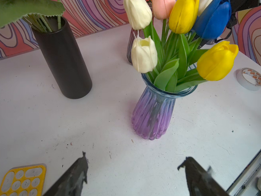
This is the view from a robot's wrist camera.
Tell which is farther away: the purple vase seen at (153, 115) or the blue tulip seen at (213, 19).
the purple vase
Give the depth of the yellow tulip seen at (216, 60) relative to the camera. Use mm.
140 mm
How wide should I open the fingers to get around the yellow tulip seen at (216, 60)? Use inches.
1.2 in
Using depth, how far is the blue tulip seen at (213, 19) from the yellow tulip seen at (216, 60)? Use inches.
1.8 in
